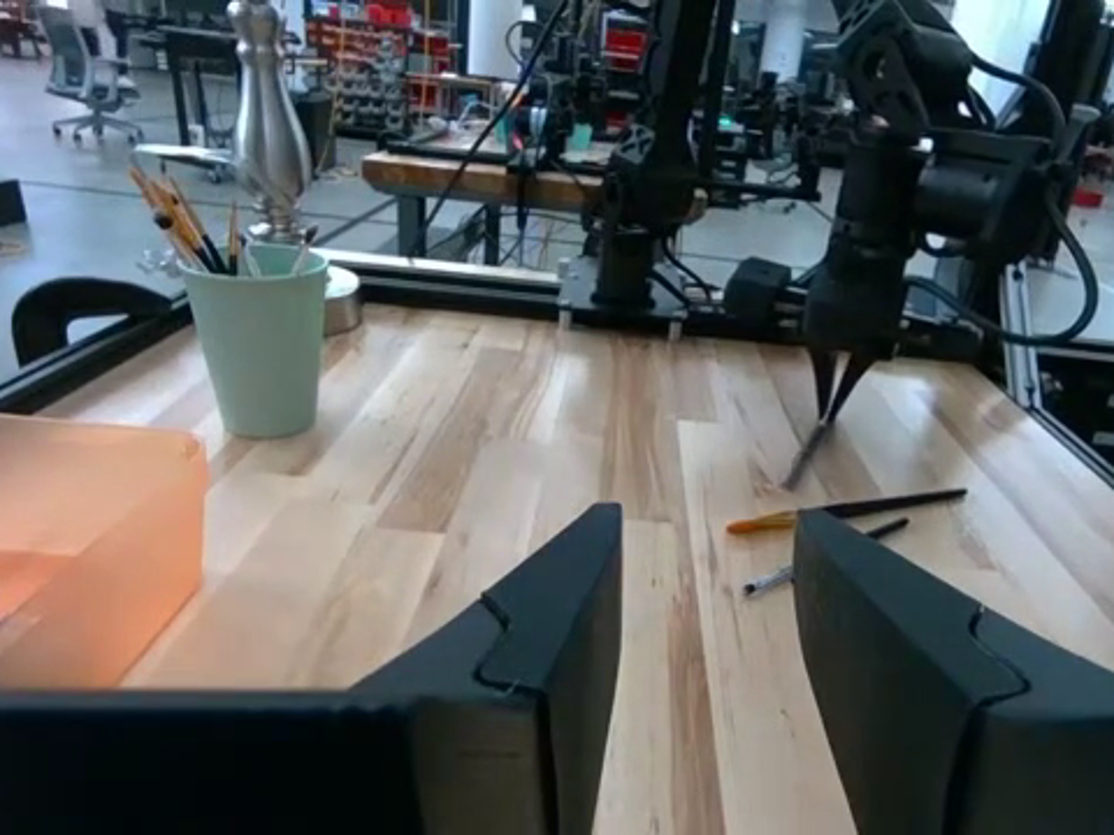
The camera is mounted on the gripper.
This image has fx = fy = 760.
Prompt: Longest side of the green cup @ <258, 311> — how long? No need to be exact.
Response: Roughly 5 inches

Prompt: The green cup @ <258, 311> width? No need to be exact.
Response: Roughly 3 inches

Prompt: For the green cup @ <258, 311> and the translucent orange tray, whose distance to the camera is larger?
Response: The green cup

